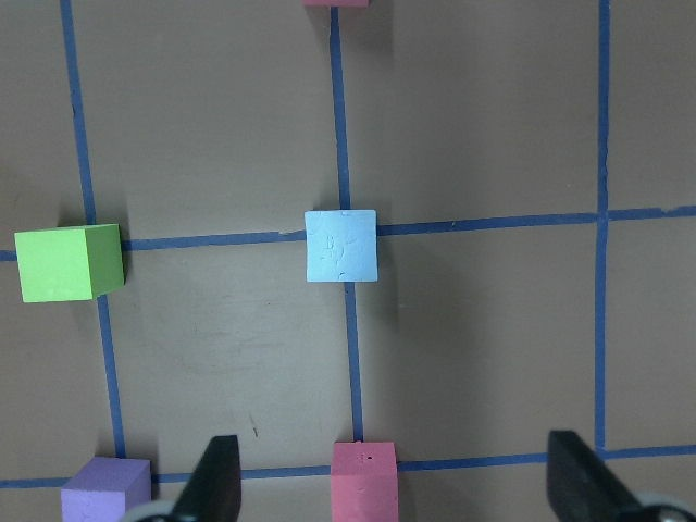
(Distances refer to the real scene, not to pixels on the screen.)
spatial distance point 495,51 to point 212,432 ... 17.7 in
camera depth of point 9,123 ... 18.3 in
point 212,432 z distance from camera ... 19.8 in
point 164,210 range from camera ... 18.6 in
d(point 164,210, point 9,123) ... 6.4 in
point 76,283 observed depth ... 16.6 in
